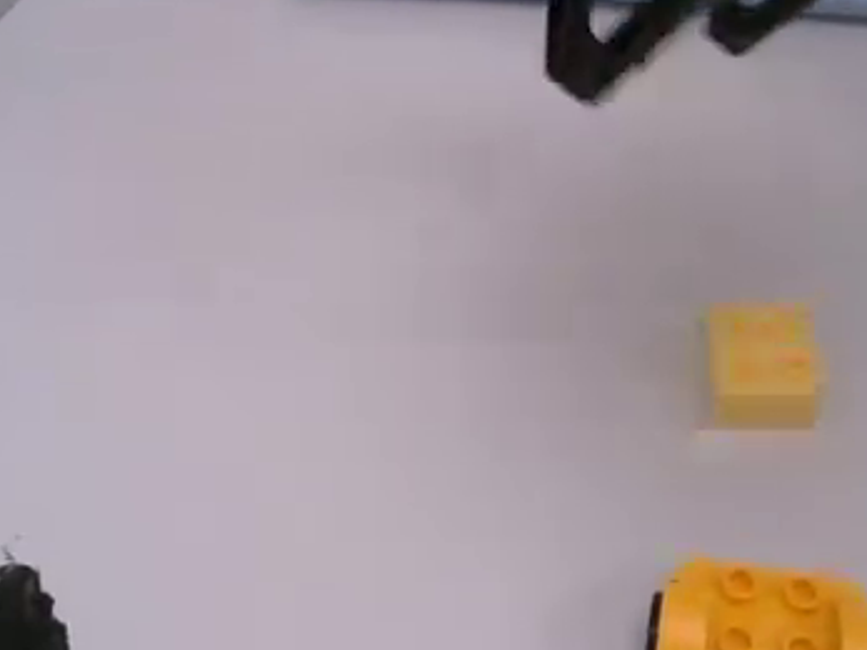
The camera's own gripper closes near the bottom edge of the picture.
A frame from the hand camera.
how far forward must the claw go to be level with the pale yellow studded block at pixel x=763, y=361 195 millimeters
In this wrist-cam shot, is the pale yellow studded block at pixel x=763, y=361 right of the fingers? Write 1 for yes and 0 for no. 1
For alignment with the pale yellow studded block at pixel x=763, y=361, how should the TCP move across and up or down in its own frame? right: 78 millimeters; down: 89 millimeters
